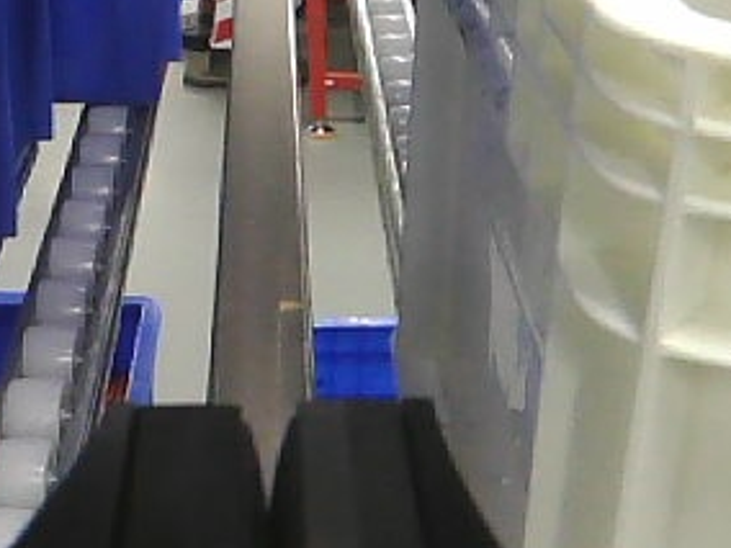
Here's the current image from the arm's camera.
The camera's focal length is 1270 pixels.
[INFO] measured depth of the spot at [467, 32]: 327 mm
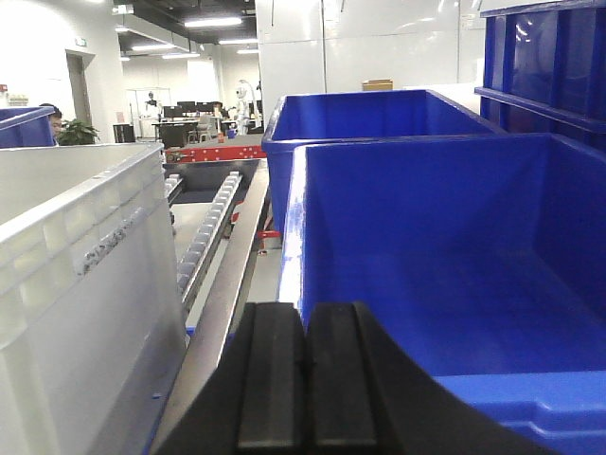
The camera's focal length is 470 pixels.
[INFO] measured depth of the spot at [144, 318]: 413 mm
